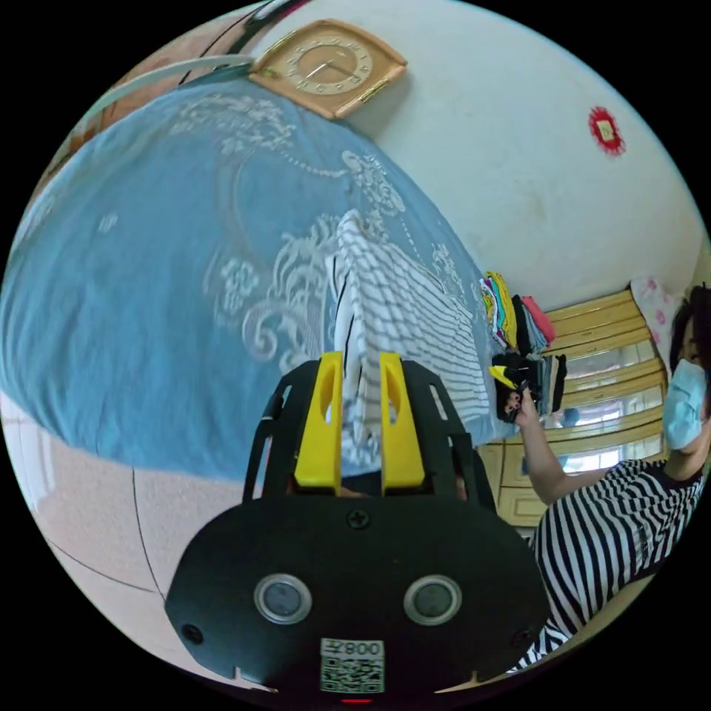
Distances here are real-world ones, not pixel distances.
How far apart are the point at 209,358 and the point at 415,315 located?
0.426m

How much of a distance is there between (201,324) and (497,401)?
1250 millimetres

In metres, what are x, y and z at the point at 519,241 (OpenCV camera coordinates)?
(1.094, -0.804, 1.035)

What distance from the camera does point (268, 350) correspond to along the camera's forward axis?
233 millimetres

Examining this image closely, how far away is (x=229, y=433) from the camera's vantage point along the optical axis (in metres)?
0.181

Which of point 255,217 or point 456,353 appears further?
point 456,353

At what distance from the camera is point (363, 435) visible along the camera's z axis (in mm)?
285

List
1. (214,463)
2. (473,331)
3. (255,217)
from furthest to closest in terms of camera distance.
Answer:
(473,331) → (255,217) → (214,463)

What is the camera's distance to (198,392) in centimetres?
16.7

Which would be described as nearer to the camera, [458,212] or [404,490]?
[404,490]

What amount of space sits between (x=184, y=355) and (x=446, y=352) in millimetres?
586

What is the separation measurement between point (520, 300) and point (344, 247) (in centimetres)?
170.3

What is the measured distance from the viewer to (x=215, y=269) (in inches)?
7.81

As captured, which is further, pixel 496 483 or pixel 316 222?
pixel 496 483

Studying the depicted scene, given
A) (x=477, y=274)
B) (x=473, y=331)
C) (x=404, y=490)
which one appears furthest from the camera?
(x=477, y=274)

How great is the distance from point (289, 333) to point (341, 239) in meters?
0.232

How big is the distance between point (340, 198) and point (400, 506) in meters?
0.545

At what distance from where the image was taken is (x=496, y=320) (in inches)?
44.80

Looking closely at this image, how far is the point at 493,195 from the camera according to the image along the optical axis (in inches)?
31.05

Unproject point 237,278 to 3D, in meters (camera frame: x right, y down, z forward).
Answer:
(-0.151, -0.099, 0.218)

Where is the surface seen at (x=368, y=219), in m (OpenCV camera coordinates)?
(0.021, -0.351, 0.455)

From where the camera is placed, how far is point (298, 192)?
1.027ft

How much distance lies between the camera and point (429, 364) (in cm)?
47.3
